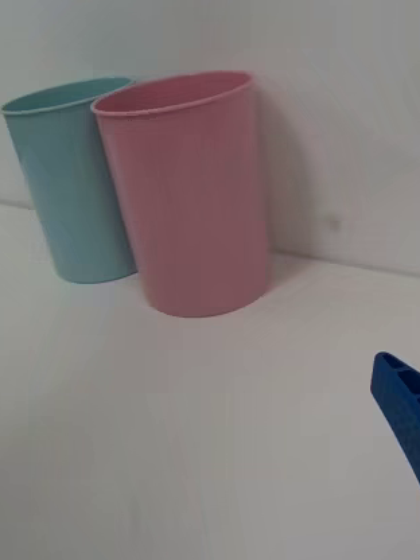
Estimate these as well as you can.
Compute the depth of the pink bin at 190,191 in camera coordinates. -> Looks like 48.5 cm.
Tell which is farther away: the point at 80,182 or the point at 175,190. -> The point at 80,182 is deeper.
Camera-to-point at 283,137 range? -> I'd estimate 57.0 cm.
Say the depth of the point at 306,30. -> I'd estimate 49.7 cm.
